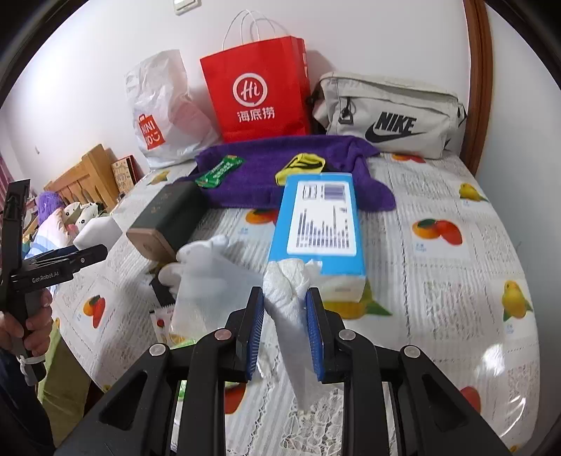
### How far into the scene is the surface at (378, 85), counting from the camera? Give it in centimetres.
Depth: 34.2 cm.

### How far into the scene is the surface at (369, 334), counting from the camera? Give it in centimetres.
Depth: 18.4 cm.

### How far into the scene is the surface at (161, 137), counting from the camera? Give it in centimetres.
Depth: 44.4 cm.

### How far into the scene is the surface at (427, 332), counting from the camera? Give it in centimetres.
Depth: 17.0 cm.

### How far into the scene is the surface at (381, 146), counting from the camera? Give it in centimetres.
Depth: 41.0 cm.

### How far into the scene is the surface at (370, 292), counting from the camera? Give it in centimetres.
Depth: 21.7 cm.

